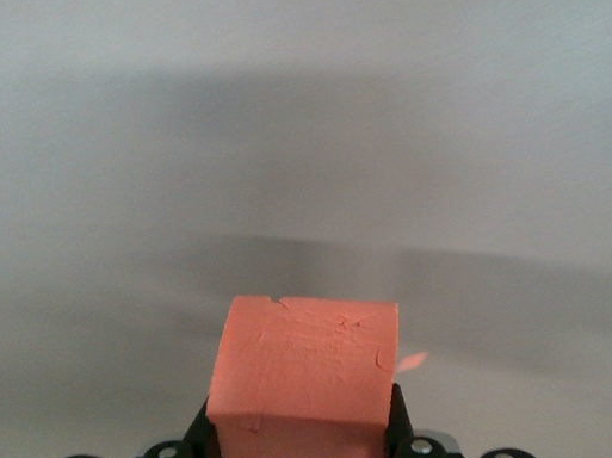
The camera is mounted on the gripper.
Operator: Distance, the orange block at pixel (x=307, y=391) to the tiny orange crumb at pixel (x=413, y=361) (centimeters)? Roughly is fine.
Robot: It's about 16 cm.
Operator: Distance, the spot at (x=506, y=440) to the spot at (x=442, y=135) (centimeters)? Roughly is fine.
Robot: It's about 20 cm.
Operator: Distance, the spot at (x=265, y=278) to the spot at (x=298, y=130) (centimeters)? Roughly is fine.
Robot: It's about 9 cm.
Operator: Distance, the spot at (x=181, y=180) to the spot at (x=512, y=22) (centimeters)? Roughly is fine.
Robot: It's about 20 cm.
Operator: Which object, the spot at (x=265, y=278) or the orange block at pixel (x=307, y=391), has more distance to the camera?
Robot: It would be the spot at (x=265, y=278).
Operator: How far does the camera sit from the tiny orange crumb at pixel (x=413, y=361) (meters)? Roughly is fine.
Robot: 0.28 m.
